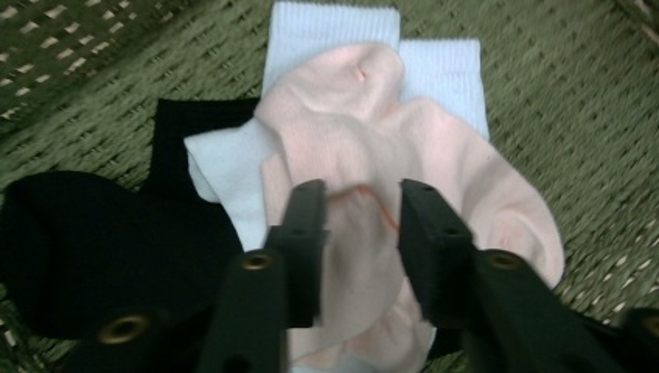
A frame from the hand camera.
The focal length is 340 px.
[INFO] the spot at column 87, row 167 camera range: 17.4 centimeters
[INFO] the soft pink sock at column 435, row 165 depth estimate: 16.0 centimeters
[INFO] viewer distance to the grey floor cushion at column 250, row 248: Not visible
